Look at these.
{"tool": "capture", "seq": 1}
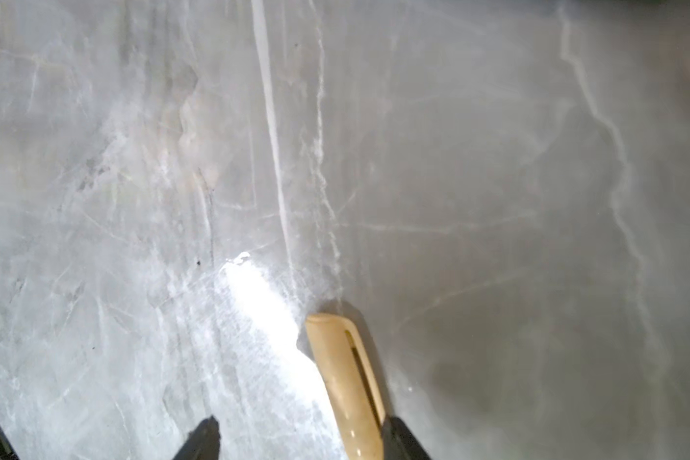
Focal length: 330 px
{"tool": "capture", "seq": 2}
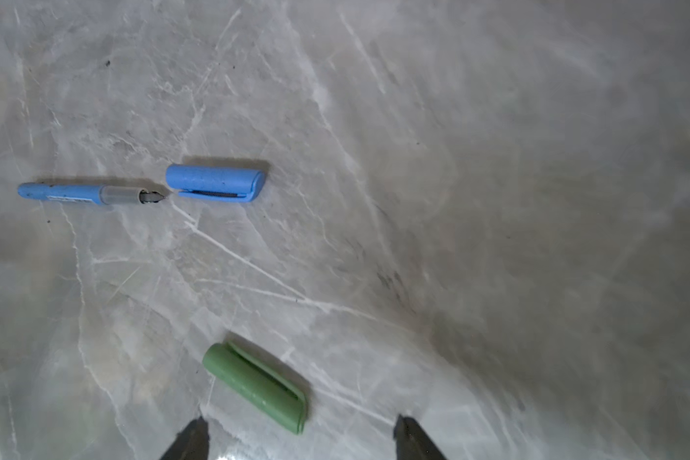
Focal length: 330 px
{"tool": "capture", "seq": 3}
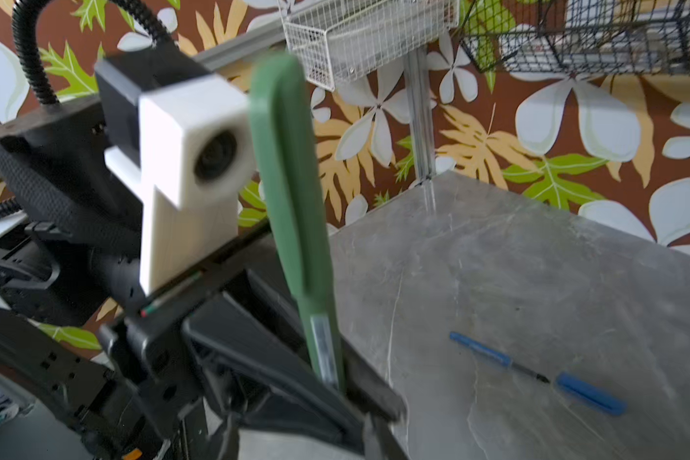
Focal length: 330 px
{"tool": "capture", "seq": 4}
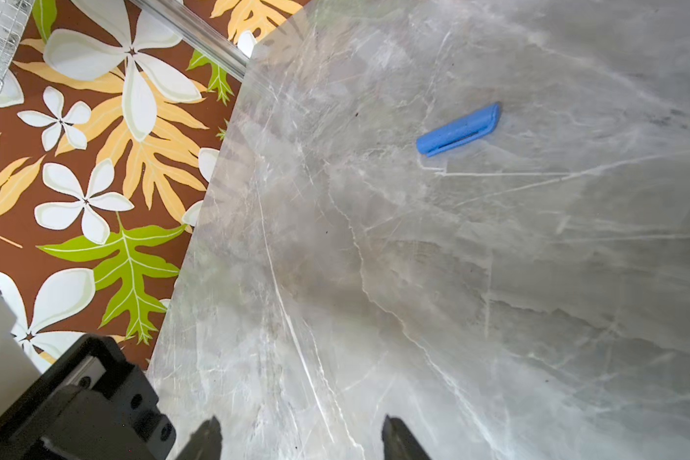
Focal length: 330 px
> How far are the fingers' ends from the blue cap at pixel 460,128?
22.7 centimeters from the fingertips.
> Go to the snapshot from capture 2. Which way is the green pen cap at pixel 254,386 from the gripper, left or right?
Hmm, left.
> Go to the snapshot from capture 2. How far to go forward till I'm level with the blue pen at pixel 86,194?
About 13.7 centimeters.
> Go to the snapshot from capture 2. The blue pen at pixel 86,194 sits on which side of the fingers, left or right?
Left, as far as I can tell.
